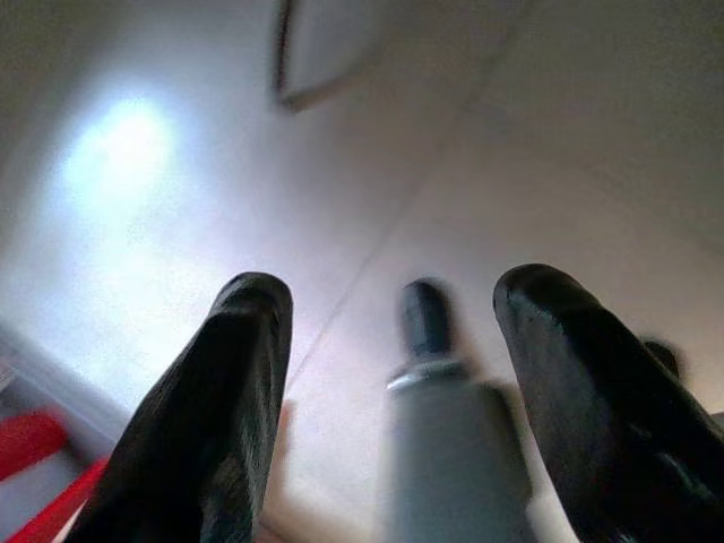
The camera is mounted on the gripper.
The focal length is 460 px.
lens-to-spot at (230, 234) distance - 0.67m
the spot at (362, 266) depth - 0.64m
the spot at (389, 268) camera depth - 0.64m
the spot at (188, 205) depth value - 0.68m
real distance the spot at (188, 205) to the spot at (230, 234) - 0.08m
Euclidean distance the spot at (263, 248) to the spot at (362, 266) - 0.15m
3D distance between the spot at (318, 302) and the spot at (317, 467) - 0.24m
